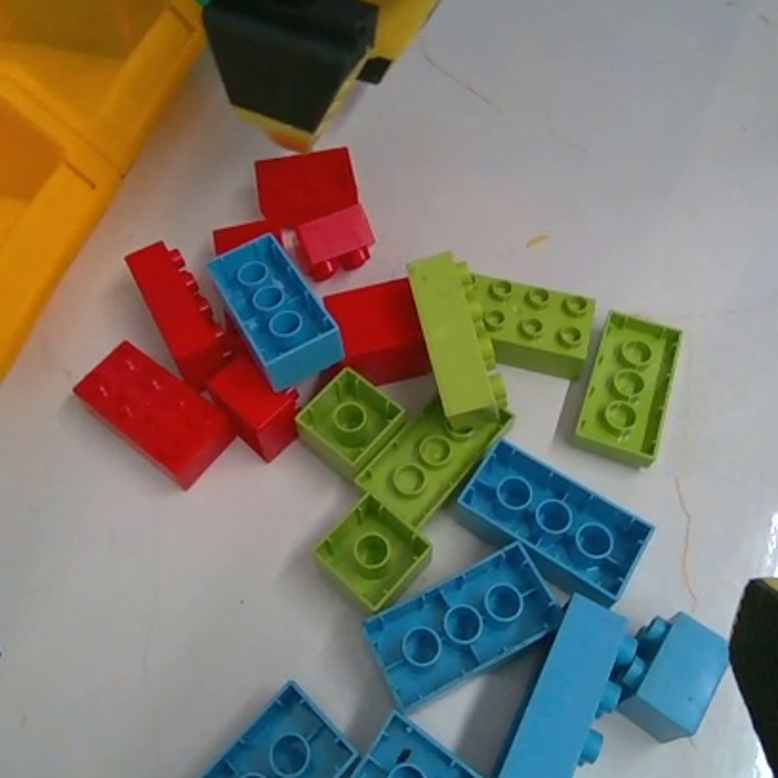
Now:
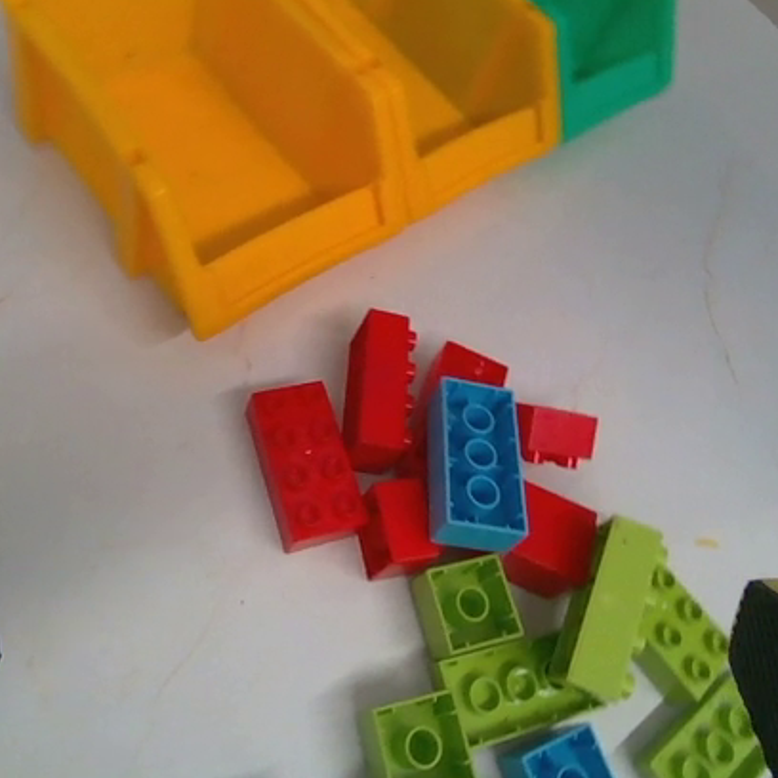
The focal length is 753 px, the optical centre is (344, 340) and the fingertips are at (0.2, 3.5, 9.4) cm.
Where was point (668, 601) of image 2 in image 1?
[516, 303]
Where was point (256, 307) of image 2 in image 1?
[31, 324]
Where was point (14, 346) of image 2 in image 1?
out of view
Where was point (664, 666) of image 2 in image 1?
[543, 353]
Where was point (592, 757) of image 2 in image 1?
[519, 460]
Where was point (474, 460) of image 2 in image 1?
[266, 305]
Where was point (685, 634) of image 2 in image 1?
[544, 317]
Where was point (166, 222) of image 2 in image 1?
out of view
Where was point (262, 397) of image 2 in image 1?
[82, 386]
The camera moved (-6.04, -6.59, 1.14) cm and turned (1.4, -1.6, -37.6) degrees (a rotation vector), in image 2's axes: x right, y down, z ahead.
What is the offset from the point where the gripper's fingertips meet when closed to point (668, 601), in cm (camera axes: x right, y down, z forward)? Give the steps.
Match in image 1: (516, 303)
Lens distortion: small
Corrected for the turn = (516, 303) rotated by (-1.4, 1.6, 37.6) degrees = (518, 440)
Disparity in y = 440 - 601 = -161 px
Pixels from centre = 440 - 340 = 100 px
Depth = (focal length · move down - pixels from centre · move ahead) / disparity = (753 · (-6.59) - 100 · 1.14) / (-161) = (-4962.27 - 114) / (-161) = -5076.27 / (-161) = 31.5 cm
Right of the camera ≈ 13.7 cm
Down from the camera ≈ 11.1 cm
Offset = (right, down, depth) - fingertips = (13.7, 11.1, 31.5) - (0.2, 3.5, 9.4) = (13.5, 7.6, 22.1) cm
Between the fingers? no
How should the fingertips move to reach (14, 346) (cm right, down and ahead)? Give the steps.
Match in image 1: out of view, so can't triangulate
Depth ≈ 31.2 cm
Right of the camera = (x - centre x) · depth / focal length = (14 - 344) · 31.2 / 753 = -13.7 cm
Down from the camera = (y - centre y) · depth / focal length = (346 - 340) · 31.2 / 753 = 0.2 cm
Offset = (right, down, depth) - fingertips = (-13.7, 0.2, 31.2) - (0.2, 3.5, 9.4) = (-13.9, -3.3, 21.8) cm
Between the fingers? no
